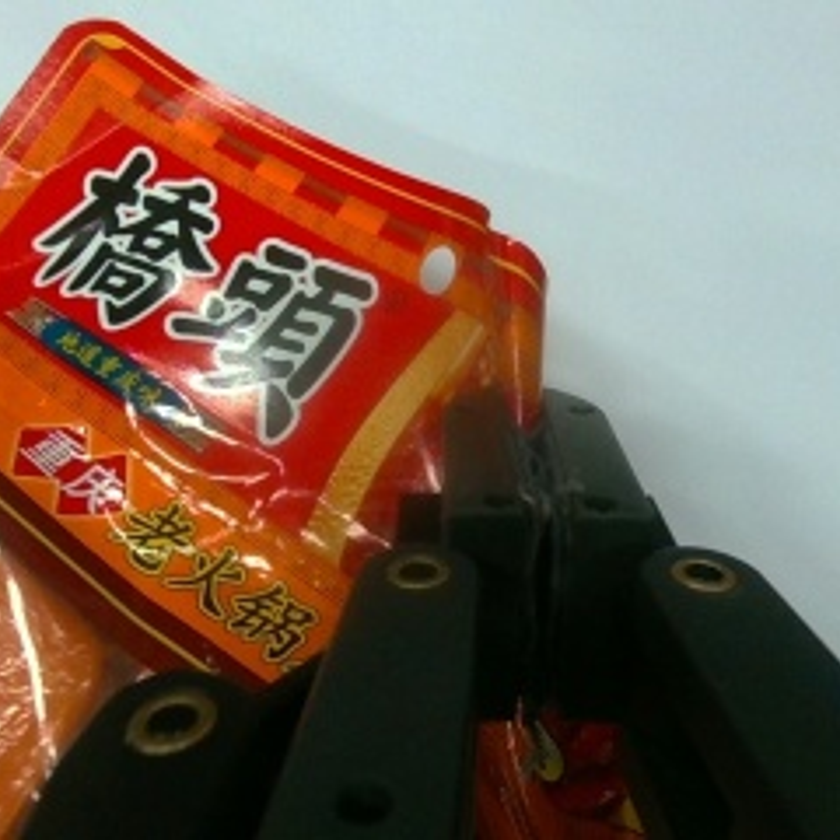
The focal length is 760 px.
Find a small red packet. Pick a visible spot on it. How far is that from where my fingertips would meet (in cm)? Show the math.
Where the fingertips would meet: at (499, 463), depth: about 11.2 cm
Small red packet: at (176, 323), depth: about 11.9 cm
Ahead = object depth - fingertip depth = 11.9 - 11.2 = 0.7 cm
Right of the fingertips: about -5.0 cm
Down from the fingertips: about -2.1 cm
Straight-line distance = sqrt(ahead^2 + right^2 + down^2) = sqrt(0.7^2 + (-5.0)^2 + (-2.1)^2) = 5.5 cm
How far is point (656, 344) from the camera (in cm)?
17.7
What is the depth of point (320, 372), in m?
0.116
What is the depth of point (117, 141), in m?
0.132
